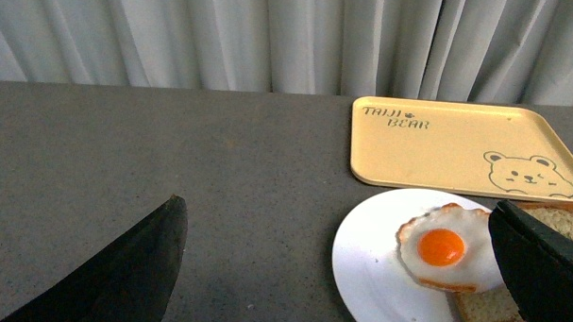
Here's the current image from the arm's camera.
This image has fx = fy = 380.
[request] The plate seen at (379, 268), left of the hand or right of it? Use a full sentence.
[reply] To reach the plate seen at (379, 268), the hand has to go right.
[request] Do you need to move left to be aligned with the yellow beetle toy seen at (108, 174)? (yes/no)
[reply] I'd need a view that shows the yellow beetle toy, and this one doesn't.
